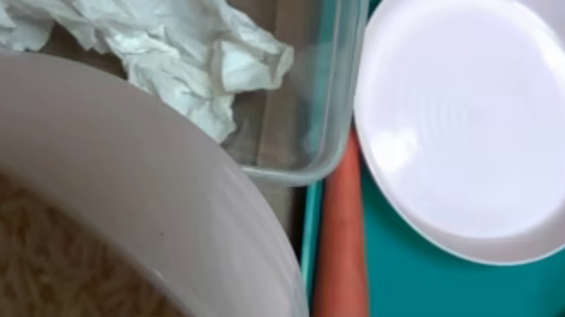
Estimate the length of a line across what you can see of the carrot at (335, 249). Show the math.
True size ≈ 2.3 cm
Opposite edges: (320, 249), (363, 249)
Size in the image = 363 − 320 = 43 px
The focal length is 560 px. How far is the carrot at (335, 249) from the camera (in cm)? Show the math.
Distance from the camera = focal length × true size / size in the image = 560 × 2.3 / 43 = 30.0 cm
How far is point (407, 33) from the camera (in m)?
0.334
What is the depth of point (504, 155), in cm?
34.8
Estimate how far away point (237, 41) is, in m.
0.277
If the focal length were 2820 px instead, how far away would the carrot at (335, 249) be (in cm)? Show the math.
Distance from the camera = focal length × true size / size in the image = 2820 × 2.3 / 43 = 150.8 cm
